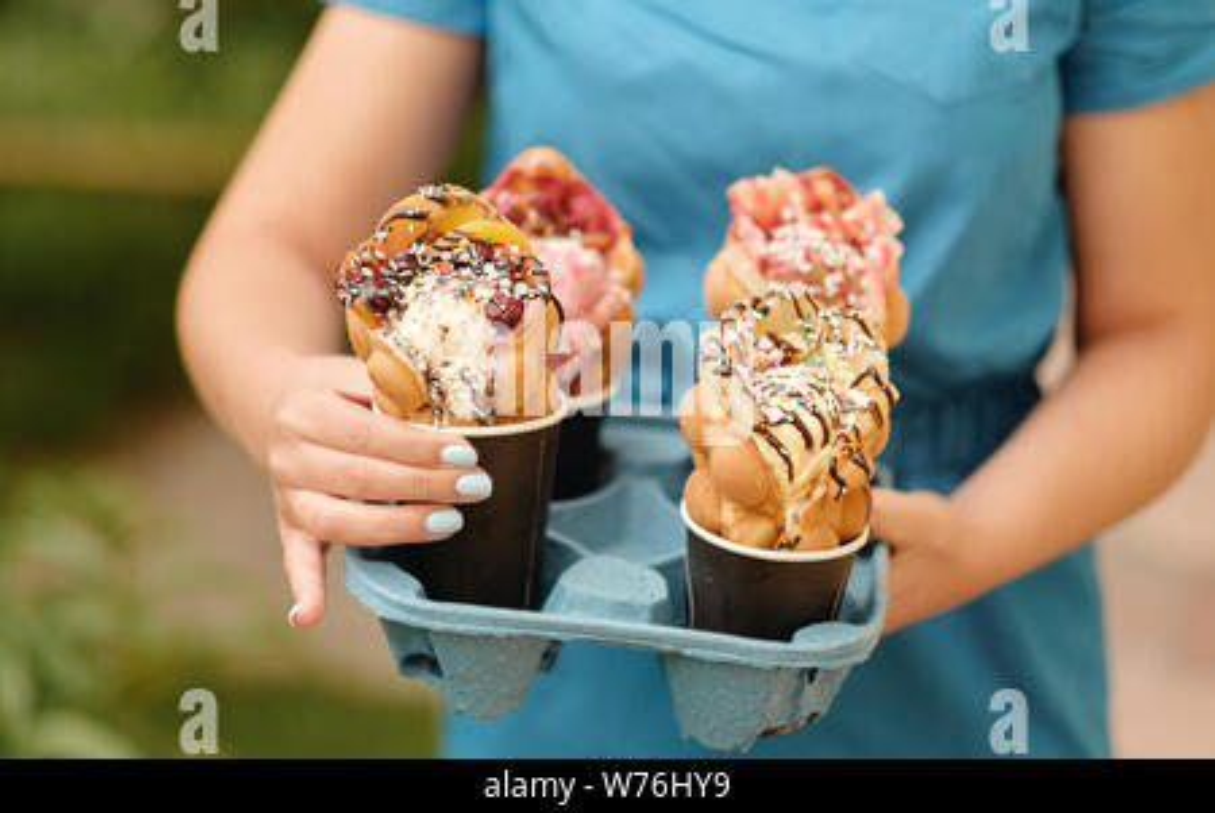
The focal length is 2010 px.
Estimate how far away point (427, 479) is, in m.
0.780
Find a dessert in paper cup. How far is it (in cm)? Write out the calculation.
Pixel: (465, 374)
Edges: (433, 185), (508, 606)
Apparent size = √((508 − 433)² + (606 − 185)²) = 428 px
Real size ≈ 16.8 cm
Depth = focal length × real size ÷ apparent size = 2010 × 16.8 ÷ 428 = 78.9 cm
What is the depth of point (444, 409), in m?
0.794
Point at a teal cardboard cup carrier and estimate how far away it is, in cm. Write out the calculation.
Pixel: (627, 609)
Edges: (346, 582), (876, 630)
Apparent size = √((876 − 346)² + (630 − 582)²) = 532 px
Real size ≈ 21.3 cm
Depth = focal length × real size ÷ apparent size = 2010 × 21.3 ÷ 532 = 80.5 cm
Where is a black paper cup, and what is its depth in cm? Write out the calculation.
Pixel: (492, 522)
Edges: (454, 600), (562, 403)
Apparent size = √((562 − 454)² + (600 − 403)²) = 225 px
Real size ≈ 9.2 cm
Depth = focal length × real size ÷ apparent size = 2010 × 9.2 ÷ 225 = 82.2 cm
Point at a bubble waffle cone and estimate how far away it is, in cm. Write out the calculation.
Pixel: (787, 422)
Edges: (770, 546), (805, 287)
Apparent size = √((805 − 770)² + (546 − 287)²) = 261 px
Real size ≈ 10.1 cm
Depth = focal length × real size ÷ apparent size = 2010 × 10.1 ÷ 261 = 77.8 cm
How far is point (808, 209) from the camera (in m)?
0.844
